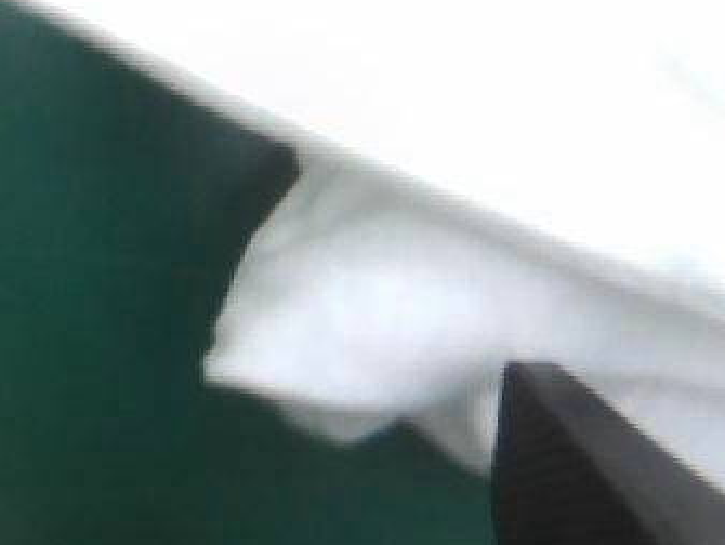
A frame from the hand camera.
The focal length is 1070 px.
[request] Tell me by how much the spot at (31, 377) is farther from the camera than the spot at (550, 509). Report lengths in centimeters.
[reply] 6
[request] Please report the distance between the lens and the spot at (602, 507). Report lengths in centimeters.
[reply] 10
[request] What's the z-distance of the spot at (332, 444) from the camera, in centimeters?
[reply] 18
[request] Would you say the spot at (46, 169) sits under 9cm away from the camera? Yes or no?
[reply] no
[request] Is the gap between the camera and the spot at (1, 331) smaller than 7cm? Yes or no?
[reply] no
